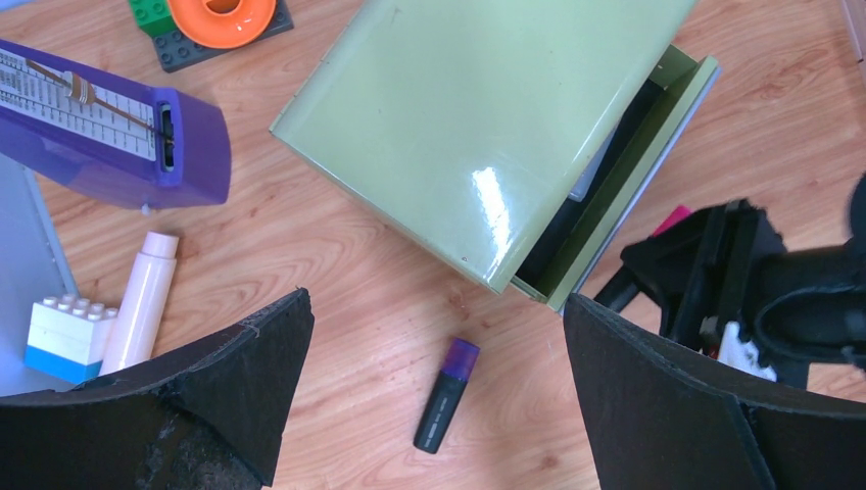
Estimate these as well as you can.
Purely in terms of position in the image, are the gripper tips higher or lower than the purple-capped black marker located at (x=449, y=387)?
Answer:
In the image, the gripper tips appear higher than the purple-capped black marker located at (x=449, y=387).
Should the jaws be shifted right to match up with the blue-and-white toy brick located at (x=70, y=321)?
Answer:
Nope
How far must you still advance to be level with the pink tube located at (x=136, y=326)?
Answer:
Around 10.6 centimeters forward.
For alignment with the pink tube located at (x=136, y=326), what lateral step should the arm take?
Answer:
26.4 centimeters left.
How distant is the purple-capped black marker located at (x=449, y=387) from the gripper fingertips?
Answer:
My estimate: 26.7 centimeters.
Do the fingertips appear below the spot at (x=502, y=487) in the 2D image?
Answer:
Nope.
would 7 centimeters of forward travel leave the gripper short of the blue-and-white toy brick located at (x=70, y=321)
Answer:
Yep
